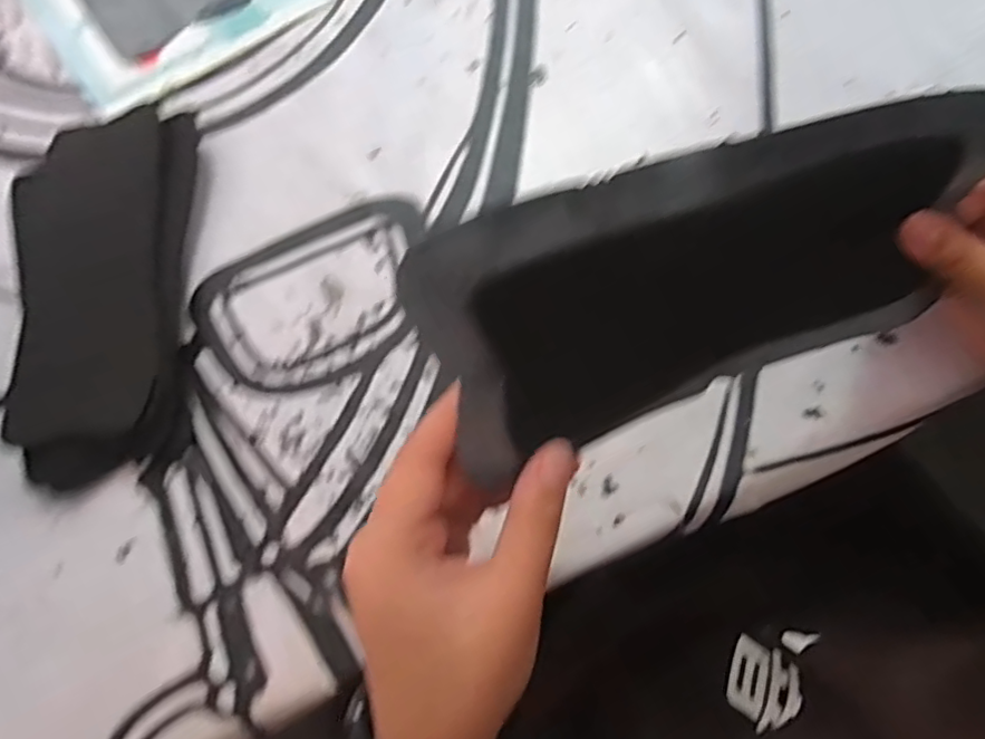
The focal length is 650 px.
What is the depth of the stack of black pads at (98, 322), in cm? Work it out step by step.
Edge pixels: (108, 120), (91, 485)
Actual span ≈ 19.0 cm
Span in pixels = √((108 - 91)² + (485 - 120)²) = 365 px
Distance from the camera = focal length · actual span / span in pixels = 650 · 19.0 / 365 = 33.8 cm
